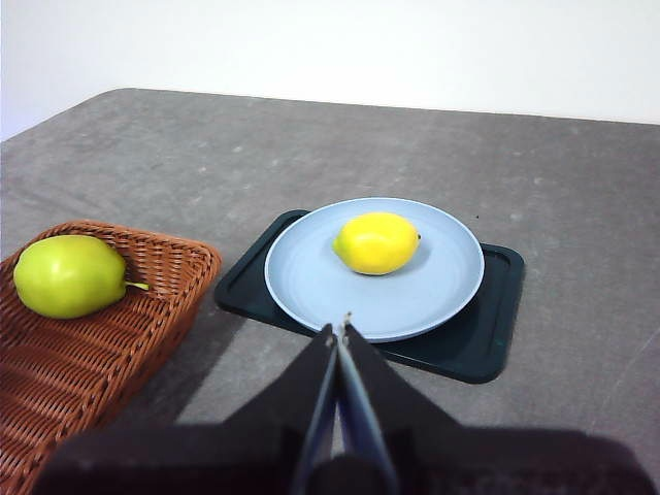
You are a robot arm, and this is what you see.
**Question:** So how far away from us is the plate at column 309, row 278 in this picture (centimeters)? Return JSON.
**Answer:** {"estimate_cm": 43.9}

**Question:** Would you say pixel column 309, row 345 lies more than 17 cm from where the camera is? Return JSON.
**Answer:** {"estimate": false}

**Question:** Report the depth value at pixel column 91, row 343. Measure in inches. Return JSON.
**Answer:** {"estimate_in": 16.0}

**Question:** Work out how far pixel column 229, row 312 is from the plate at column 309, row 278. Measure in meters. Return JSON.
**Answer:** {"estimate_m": 0.080}

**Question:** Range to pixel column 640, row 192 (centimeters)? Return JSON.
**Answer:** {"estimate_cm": 52.3}

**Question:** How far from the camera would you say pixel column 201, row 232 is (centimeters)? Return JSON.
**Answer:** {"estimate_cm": 53.3}

